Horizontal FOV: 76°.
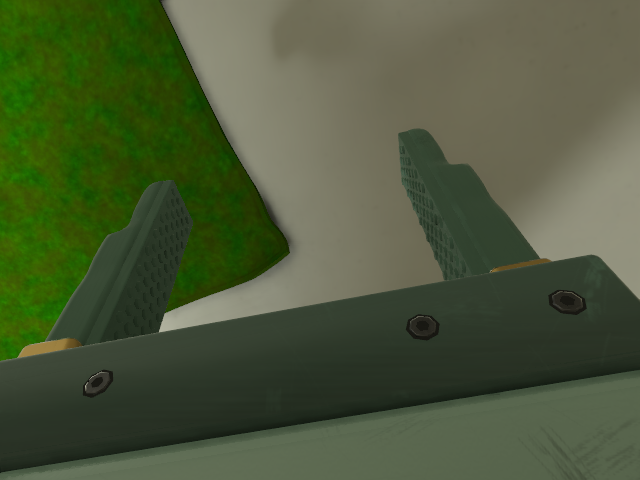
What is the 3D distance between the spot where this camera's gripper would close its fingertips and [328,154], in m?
0.134

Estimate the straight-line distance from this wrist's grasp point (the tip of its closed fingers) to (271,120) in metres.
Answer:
0.137

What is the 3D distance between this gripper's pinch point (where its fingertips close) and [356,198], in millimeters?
141

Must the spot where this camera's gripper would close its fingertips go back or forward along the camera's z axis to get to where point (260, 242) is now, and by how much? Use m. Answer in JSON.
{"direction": "forward", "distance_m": 0.143}

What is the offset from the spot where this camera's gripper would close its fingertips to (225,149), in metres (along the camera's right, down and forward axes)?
(-0.052, -0.039, 0.125)

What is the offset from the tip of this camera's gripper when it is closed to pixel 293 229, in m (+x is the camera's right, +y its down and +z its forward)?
(-0.008, 0.015, 0.143)

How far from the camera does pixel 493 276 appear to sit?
65 millimetres

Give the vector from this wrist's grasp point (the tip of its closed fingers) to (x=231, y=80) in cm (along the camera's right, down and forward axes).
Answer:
(-4.6, -8.2, 11.6)

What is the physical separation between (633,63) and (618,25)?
26mm

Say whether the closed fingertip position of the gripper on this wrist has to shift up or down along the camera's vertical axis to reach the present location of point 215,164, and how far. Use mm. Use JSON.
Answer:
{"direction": "up", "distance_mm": 29}

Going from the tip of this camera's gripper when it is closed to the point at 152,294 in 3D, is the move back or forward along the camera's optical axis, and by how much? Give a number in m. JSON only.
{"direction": "back", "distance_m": 0.035}

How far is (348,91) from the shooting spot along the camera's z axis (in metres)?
0.267

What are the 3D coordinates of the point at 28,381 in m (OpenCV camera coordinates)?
(-0.047, 0.023, 0.067)

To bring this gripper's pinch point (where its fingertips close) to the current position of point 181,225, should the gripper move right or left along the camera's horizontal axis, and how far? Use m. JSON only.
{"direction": "left", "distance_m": 0.038}

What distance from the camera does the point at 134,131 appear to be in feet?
0.901

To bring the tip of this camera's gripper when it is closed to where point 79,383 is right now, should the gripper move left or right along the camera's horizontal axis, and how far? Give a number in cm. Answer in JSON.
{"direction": "left", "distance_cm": 2.7}

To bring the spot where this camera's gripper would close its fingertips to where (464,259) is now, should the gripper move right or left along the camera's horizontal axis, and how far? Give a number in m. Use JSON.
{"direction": "right", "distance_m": 0.042}

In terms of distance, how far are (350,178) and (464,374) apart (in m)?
0.238

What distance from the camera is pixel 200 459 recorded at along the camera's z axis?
1.99 inches
